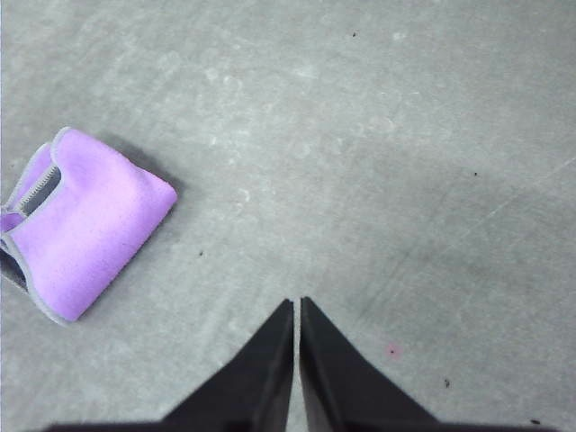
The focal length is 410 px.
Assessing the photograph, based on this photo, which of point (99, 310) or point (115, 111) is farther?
point (115, 111)

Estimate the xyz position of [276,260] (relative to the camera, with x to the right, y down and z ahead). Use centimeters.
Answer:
(-1.4, 3.5, 30.6)

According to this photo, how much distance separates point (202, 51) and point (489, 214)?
0.297 m

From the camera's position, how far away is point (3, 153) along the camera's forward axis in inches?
15.32

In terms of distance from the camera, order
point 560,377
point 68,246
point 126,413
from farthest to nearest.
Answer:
point 68,246 > point 126,413 > point 560,377

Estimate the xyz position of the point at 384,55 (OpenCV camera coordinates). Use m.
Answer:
(0.079, -0.141, 0.361)

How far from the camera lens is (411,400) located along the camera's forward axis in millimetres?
73

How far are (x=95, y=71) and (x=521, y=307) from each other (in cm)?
42.7

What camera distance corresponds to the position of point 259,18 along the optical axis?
15.83 inches

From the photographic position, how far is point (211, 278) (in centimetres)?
30.8

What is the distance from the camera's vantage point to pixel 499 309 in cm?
27.0

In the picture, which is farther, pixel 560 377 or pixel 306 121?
pixel 306 121

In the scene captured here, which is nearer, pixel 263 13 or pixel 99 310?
pixel 99 310

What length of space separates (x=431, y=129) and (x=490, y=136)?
4.4cm

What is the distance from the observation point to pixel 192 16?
0.418 m

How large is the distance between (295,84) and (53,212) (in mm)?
231

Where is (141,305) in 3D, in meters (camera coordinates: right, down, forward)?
(-0.116, 0.069, 0.309)

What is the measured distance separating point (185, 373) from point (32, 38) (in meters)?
0.403

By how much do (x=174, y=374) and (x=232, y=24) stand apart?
32.3 centimetres

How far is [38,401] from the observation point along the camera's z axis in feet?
0.964

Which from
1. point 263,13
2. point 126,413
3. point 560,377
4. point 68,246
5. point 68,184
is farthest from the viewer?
point 263,13

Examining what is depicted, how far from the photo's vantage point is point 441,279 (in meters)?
0.282

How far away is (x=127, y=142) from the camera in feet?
1.214
